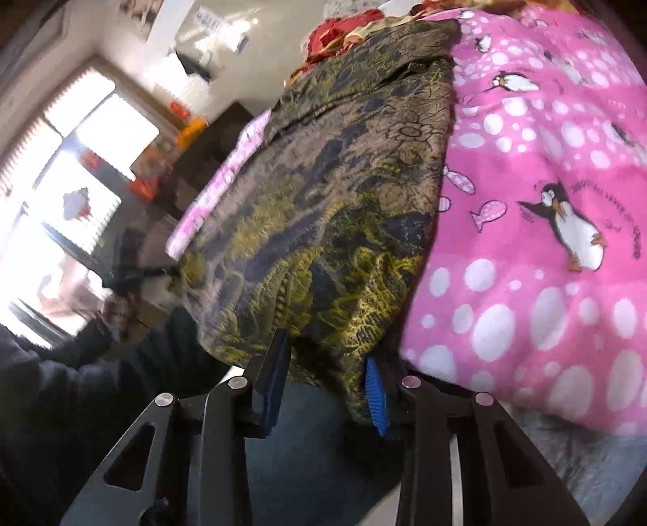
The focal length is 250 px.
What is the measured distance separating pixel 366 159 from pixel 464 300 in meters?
0.111

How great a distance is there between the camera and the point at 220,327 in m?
0.152

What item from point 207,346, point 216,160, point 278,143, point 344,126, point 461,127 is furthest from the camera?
point 216,160

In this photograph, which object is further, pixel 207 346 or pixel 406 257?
pixel 207 346

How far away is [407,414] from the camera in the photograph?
63 millimetres

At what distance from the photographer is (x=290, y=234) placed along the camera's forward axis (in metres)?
0.154

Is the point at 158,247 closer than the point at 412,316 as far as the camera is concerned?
No

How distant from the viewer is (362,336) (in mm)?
100

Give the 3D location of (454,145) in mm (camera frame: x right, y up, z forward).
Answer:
(77, 75, 119)

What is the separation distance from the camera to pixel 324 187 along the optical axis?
0.169 metres

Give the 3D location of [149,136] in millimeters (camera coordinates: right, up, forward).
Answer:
(-1786, 1376, 1787)

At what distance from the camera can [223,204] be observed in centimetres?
41.8

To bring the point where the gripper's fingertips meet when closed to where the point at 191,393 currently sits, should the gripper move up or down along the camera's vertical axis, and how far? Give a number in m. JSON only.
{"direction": "down", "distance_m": 0.159}

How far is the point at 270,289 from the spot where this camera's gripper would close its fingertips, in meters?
0.040

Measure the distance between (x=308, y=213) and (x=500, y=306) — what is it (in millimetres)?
124

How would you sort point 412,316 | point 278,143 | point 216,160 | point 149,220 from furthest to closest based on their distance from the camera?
point 149,220 → point 216,160 → point 278,143 → point 412,316

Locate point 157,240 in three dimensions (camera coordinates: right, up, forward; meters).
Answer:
(-1.595, 0.301, 1.991)

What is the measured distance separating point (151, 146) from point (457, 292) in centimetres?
245.4

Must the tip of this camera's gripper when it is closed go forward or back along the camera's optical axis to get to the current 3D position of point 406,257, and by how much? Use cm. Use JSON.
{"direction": "back", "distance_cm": 2.8}

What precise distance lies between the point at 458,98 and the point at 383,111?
71 mm

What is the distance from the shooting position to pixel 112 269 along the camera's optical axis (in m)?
0.321

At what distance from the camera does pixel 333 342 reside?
0.375 feet

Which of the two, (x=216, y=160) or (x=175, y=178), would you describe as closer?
(x=175, y=178)

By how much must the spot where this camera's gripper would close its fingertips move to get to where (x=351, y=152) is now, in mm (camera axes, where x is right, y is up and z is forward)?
(20, 129, 47)

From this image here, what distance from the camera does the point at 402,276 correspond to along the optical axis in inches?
3.90

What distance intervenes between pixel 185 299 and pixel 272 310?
19.4 cm

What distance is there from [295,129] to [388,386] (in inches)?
15.55
